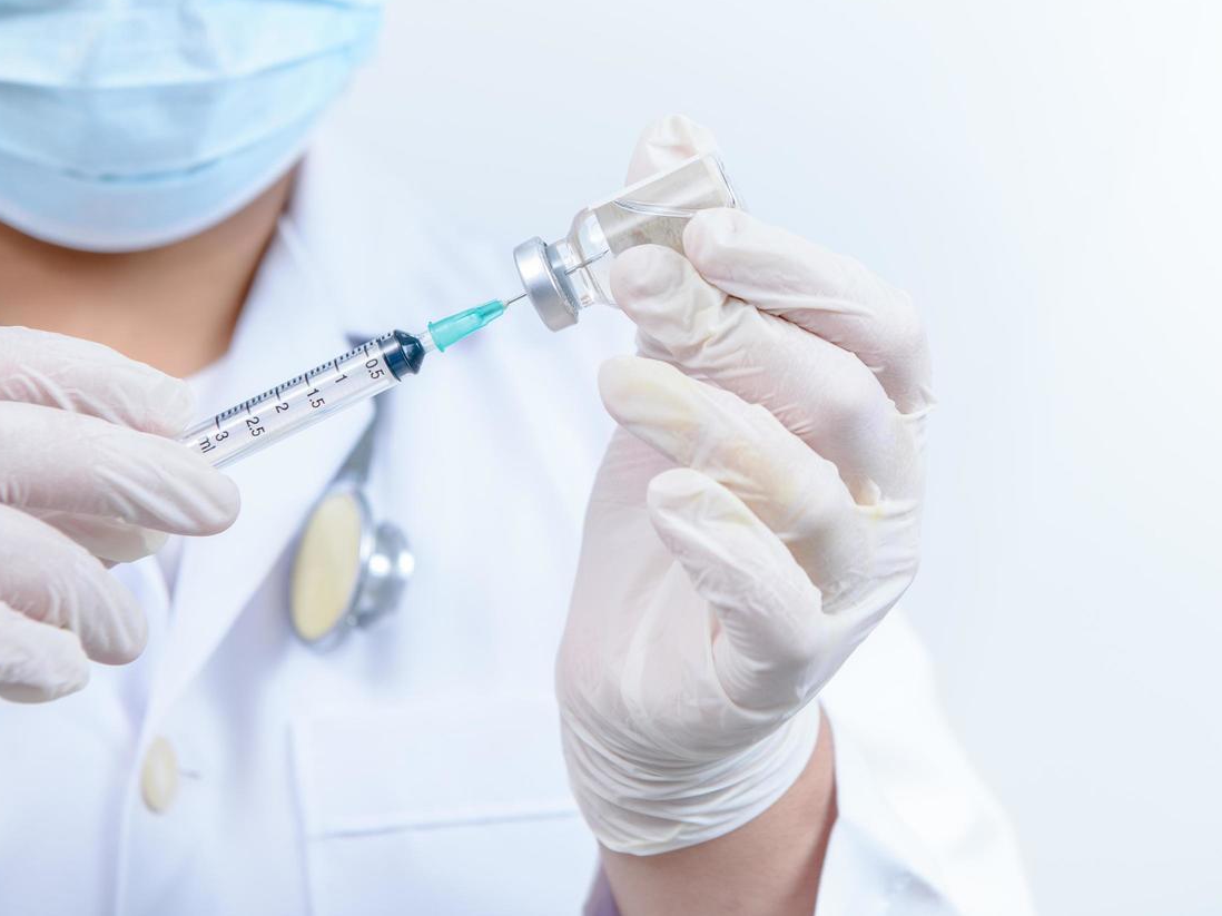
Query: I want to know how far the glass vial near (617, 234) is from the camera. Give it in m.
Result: 0.460 m
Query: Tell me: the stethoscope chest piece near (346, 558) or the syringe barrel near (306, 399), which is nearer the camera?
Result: The syringe barrel
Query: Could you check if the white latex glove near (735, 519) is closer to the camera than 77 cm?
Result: Yes
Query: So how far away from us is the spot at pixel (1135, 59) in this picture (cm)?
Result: 74.2 cm
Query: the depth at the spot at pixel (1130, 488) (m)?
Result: 0.757 m
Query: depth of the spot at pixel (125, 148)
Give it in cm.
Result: 56.8 cm
